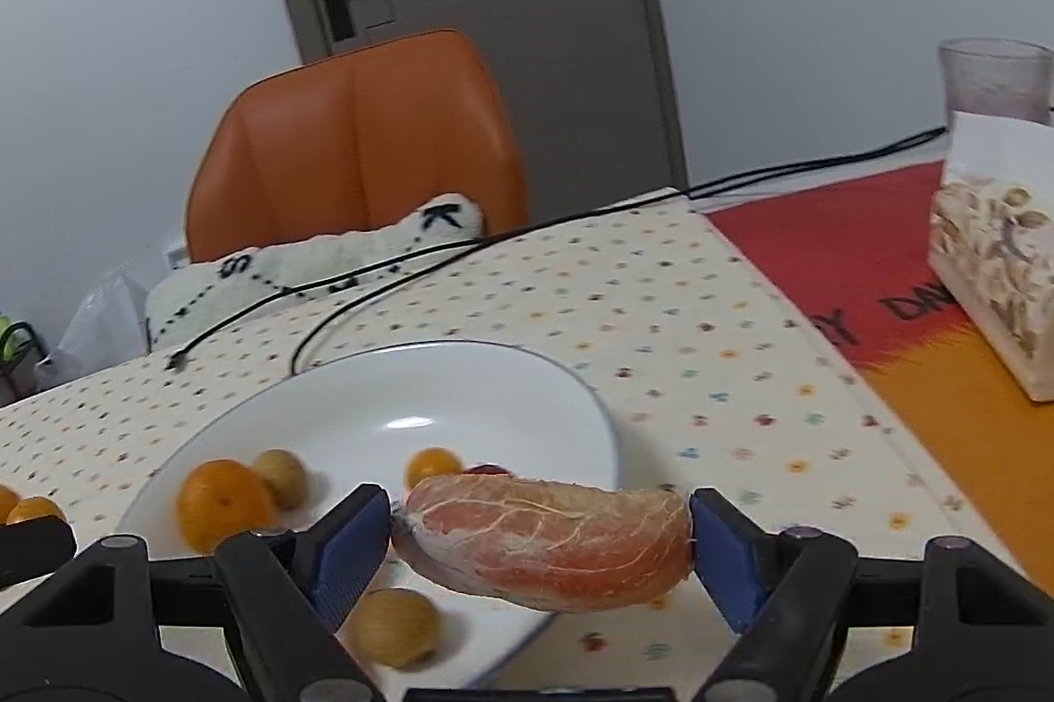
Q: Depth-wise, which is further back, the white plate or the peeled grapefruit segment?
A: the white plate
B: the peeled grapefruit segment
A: A
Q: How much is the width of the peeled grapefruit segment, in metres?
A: 0.024 metres
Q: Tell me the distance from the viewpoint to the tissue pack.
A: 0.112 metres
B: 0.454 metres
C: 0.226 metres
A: C
